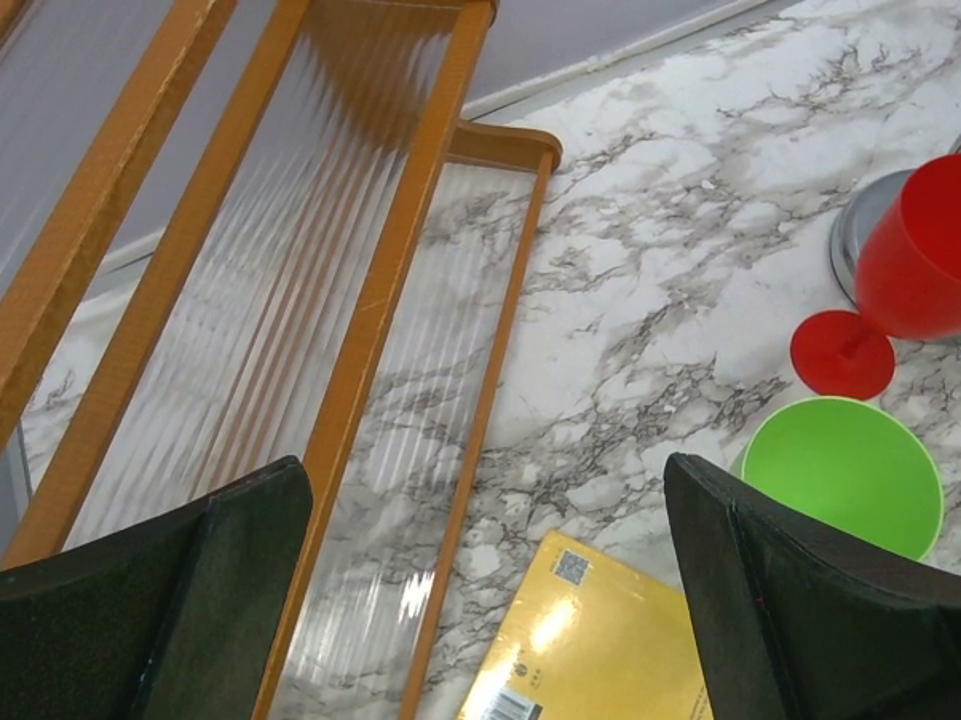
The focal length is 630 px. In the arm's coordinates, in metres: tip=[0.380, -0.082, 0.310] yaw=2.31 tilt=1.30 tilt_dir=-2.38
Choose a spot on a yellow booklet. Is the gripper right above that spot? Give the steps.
Yellow booklet: at (591, 677)
Where the gripper would land: (535, 596)
Offset right in the picture ~ 0.034 m
Offset up in the picture ~ -0.049 m
Picture right, in the arm's axes = (cos(yaw), sin(yaw)) = (cos(2.31), sin(2.31)) = (-0.674, 0.739)
Picture up, in the arm's axes = (-sin(yaw), cos(yaw)) = (-0.739, -0.674)
Move = offset right * picture right + offset up * picture up = 0.034 * (-0.674, 0.739) + (-0.049) * (-0.739, -0.674) = (0.013, 0.058) m
New position = tip + move = (0.380, -0.082) + (0.013, 0.058) = (0.393, -0.024) m
Length of the move = sqrt(0.013**2 + 0.058**2) = 0.059 m
Lined up (within 0.02 m)? 0.059 >= 0.02, so no
